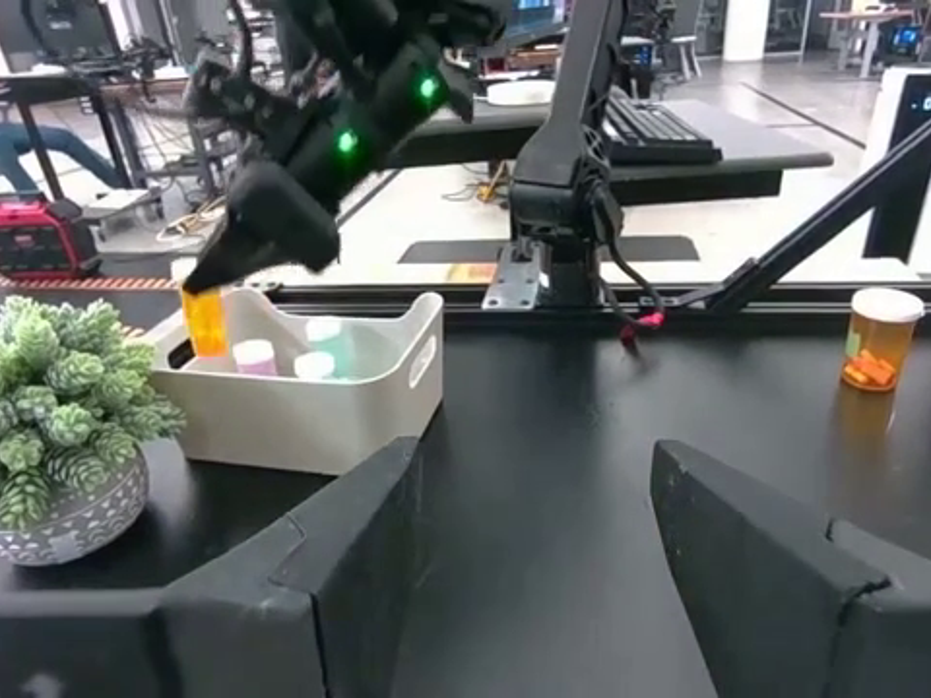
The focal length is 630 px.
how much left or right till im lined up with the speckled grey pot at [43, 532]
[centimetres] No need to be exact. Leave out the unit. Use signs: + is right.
-25
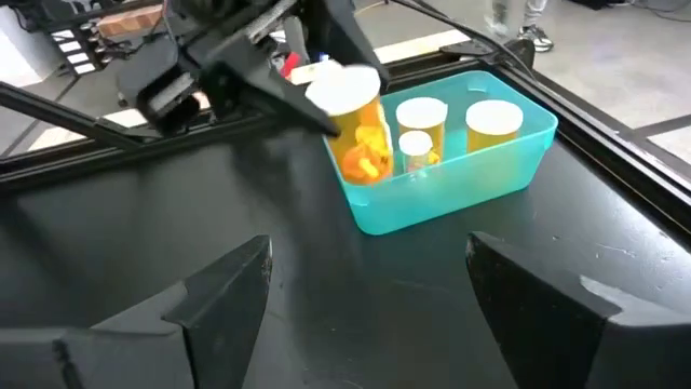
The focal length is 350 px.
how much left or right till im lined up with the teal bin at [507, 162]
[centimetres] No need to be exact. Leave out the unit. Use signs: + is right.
12
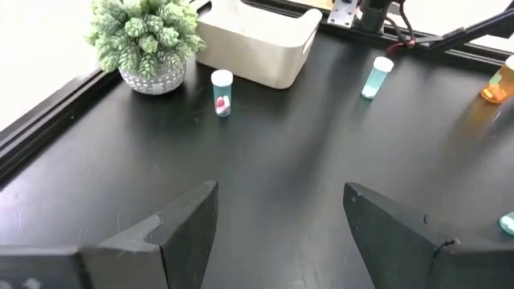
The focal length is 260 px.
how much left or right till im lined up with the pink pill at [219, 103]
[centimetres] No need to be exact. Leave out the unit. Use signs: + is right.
-6
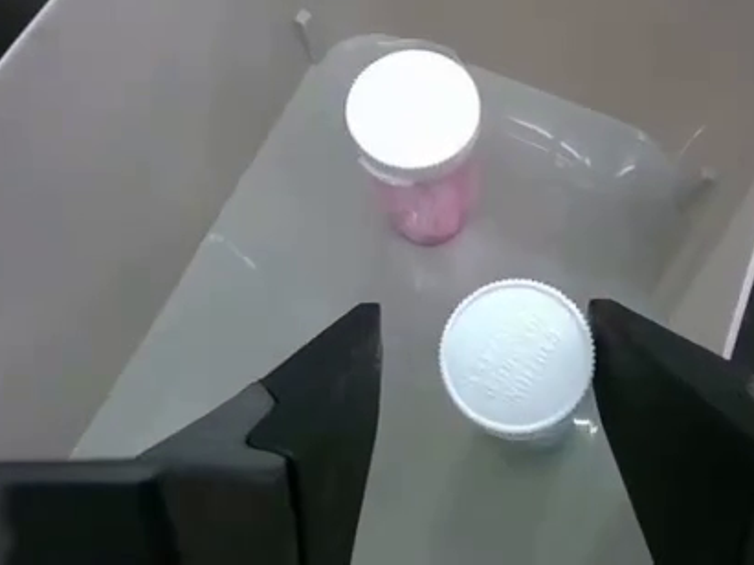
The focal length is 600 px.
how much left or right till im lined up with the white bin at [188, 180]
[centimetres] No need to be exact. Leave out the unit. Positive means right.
-8
